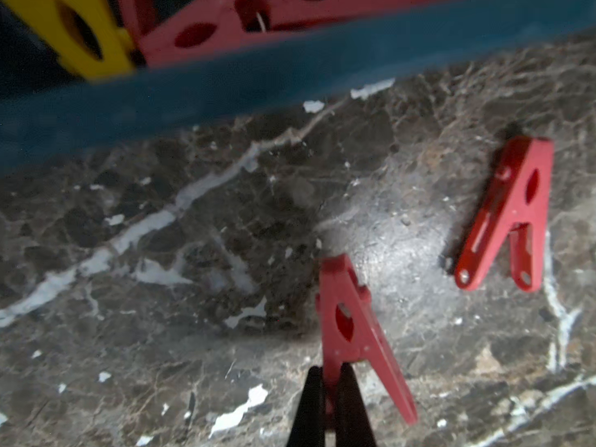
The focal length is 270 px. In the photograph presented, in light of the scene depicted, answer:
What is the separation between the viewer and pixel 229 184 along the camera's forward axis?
0.098 meters

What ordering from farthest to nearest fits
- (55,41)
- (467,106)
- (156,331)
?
(156,331) → (467,106) → (55,41)

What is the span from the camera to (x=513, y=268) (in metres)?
0.105

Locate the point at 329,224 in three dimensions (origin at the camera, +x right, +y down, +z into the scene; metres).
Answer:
(0.012, 0.000, 0.102)

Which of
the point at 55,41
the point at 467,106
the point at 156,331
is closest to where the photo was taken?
the point at 55,41

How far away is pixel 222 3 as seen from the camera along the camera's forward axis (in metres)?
0.071

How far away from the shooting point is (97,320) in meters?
0.111

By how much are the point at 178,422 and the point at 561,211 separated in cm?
18.0

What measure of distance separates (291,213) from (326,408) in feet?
0.193

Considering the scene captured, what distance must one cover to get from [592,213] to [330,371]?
0.122 m

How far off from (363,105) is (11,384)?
6.49 inches

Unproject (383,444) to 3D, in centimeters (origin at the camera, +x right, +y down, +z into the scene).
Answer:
(4.2, 10.0, 13.1)

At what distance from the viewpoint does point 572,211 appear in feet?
0.333

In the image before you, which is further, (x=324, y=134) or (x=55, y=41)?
(x=324, y=134)

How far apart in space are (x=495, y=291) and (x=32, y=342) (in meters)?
0.183

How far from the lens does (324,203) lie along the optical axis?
0.328ft

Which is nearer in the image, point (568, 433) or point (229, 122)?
point (229, 122)

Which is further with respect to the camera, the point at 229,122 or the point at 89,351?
the point at 89,351

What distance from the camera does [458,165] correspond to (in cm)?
9.7

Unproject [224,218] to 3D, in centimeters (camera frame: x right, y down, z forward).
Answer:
(-2.6, -0.2, 10.1)

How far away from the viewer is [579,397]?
12.6 centimetres

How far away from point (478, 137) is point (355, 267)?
64 mm

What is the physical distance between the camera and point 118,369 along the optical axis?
0.383 ft
